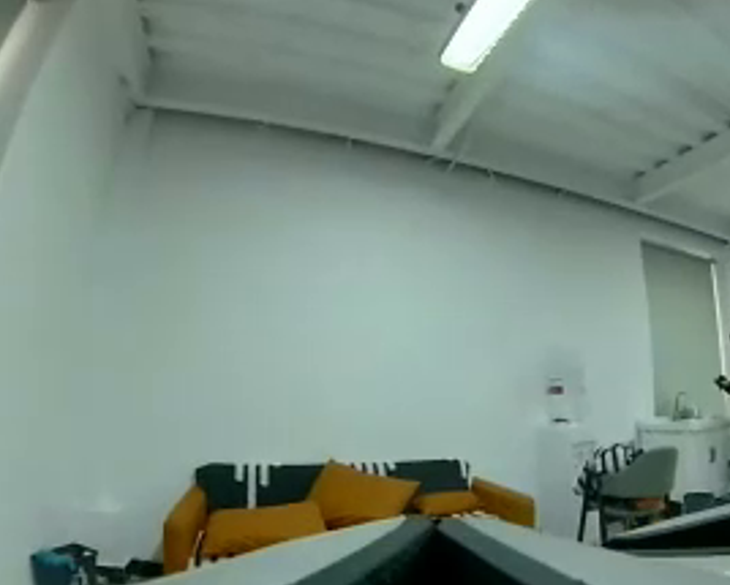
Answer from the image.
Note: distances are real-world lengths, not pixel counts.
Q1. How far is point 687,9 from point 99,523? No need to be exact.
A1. Approx. 395 centimeters

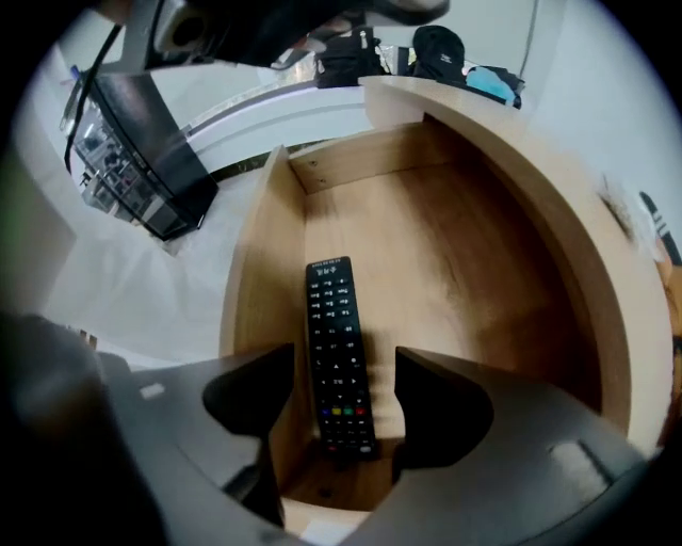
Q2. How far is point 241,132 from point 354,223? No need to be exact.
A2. Approx. 106 centimeters

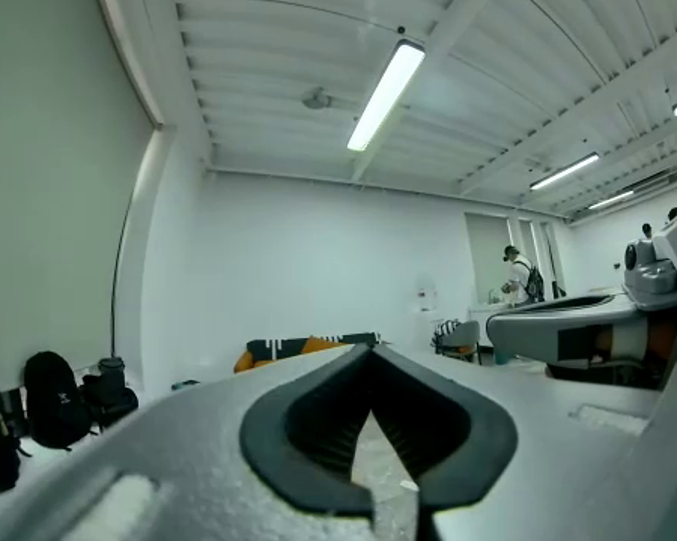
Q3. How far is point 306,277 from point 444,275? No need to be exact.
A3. Approx. 207 centimeters

